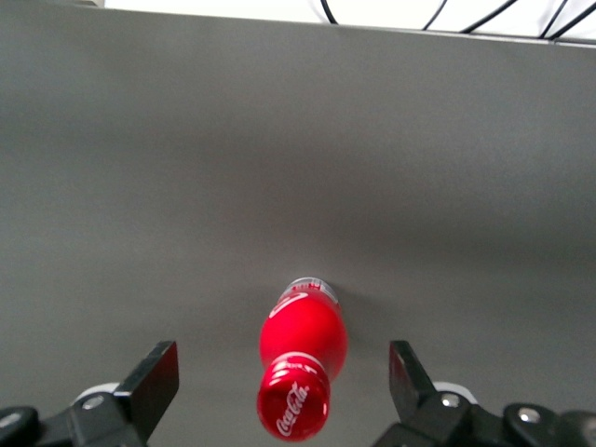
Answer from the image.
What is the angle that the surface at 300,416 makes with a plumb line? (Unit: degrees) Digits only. 87
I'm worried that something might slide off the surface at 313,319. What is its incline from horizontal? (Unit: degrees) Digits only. 71
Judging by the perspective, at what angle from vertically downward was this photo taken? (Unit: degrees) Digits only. 3
